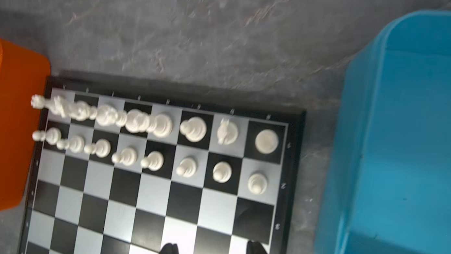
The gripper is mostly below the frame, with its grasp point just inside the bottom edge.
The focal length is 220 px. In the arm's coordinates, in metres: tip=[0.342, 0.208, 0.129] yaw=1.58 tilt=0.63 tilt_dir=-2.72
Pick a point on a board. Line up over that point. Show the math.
Board: pixel (104, 211)
Where the gripper would land: (240, 201)
Gap right in the picture ~ -0.136 m
Gap up in the picture ~ -0.016 m
Picture right, in the arm's axes = (cos(yaw), sin(yaw)) = (cos(1.58), sin(1.58)) = (-0.009, 1.000)
Picture up, in the arm's axes = (-sin(yaw), cos(yaw)) = (-1.000, -0.009)
Move = gap right * picture right + gap up * picture up = -0.136 * (-0.009, 1.000) + (-0.016) * (-1.000, -0.009) = (0.017, -0.136) m
Target = tip + move = (0.342, 0.208) + (0.017, -0.136) = (0.359, 0.072) m
Distance to move = sqrt(0.017**2 + (-0.136)**2) = 0.137 m
Lined up before the move (within 0.02 m)? 0.137 >= 0.02, so no
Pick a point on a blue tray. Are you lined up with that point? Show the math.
Blue tray: pixel (423, 237)
Where the gripper would land: (240, 201)
Gap right in the picture ~ 0.137 m
Gap up in the picture ~ -0.021 m
Picture right, in the arm's axes = (cos(yaw), sin(yaw)) = (cos(1.58), sin(1.58)) = (-0.009, 1.000)
Picture up, in the arm's axes = (-sin(yaw), cos(yaw)) = (-1.000, -0.009)
Move = gap right * picture right + gap up * picture up = 0.137 * (-0.009, 1.000) + (-0.021) * (-1.000, -0.009) = (0.020, 0.137) m
Target = tip + move = (0.342, 0.208) + (0.020, 0.137) = (0.362, 0.345) m
Distance to move = sqrt(0.020**2 + 0.137**2) = 0.138 m
Lined up (within 0.02 m)? 0.138 >= 0.02, so no
